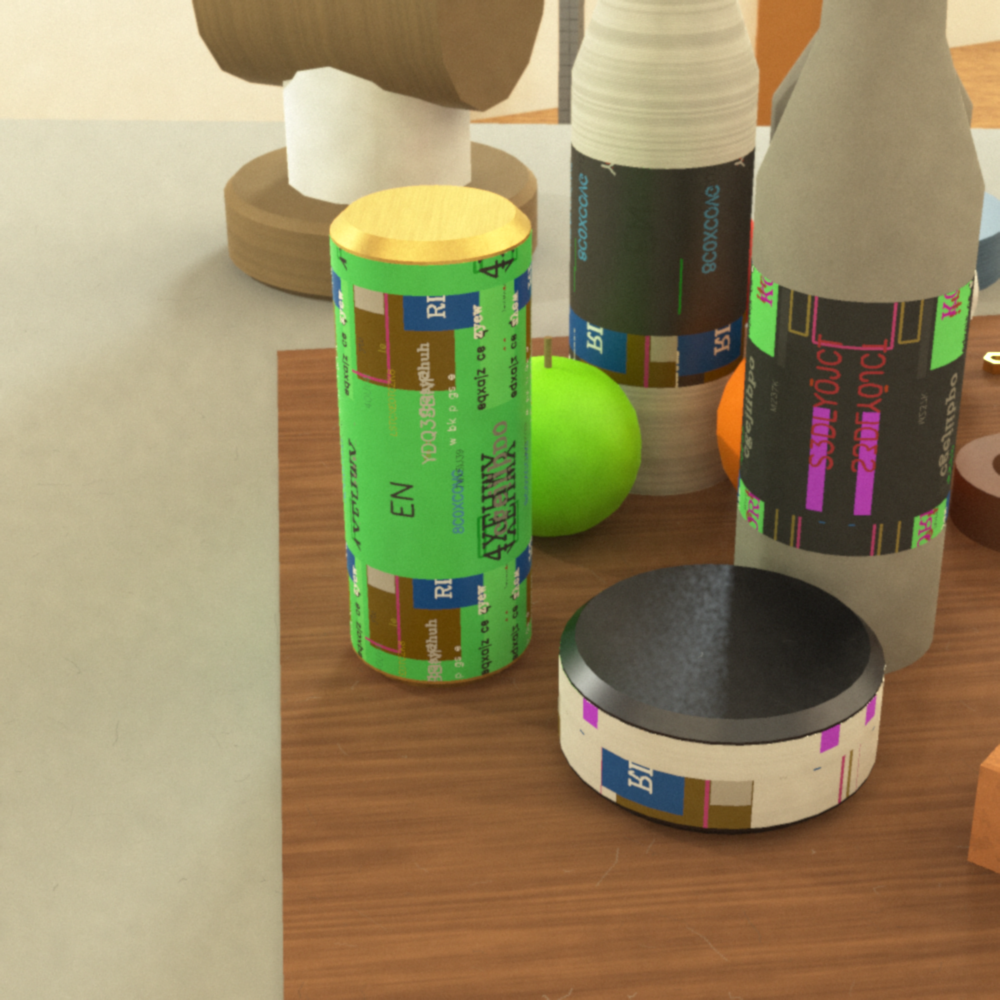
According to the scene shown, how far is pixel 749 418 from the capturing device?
0.523 m

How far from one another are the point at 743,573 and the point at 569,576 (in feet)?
0.274

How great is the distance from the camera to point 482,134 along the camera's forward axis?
1.020 meters

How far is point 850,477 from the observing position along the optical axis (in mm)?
506

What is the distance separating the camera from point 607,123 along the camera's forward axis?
0.585 meters

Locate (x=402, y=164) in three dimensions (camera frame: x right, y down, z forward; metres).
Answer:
(-0.042, -0.144, 0.800)

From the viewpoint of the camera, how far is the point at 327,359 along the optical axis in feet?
2.440

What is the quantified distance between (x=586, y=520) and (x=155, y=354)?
238mm

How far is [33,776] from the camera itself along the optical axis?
498mm

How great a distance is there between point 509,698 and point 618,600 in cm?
4.6

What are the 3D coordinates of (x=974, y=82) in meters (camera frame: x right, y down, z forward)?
(1.110, -0.977, 4.370)

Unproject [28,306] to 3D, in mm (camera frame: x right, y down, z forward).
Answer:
(-202, -83, 799)

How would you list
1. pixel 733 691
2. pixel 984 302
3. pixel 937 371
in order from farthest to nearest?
pixel 984 302 → pixel 937 371 → pixel 733 691

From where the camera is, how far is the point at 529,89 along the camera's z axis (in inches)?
163.76

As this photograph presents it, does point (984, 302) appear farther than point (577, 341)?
Yes

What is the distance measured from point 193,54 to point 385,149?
10.242 feet

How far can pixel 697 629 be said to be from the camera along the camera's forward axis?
19.40 inches

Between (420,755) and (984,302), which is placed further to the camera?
(984,302)

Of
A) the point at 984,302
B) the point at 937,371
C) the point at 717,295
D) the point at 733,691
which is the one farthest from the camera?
the point at 984,302

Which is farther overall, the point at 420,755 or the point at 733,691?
the point at 420,755

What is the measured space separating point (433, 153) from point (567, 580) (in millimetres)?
284

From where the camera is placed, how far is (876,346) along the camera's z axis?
0.488 meters

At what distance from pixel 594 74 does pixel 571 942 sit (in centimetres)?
27.9
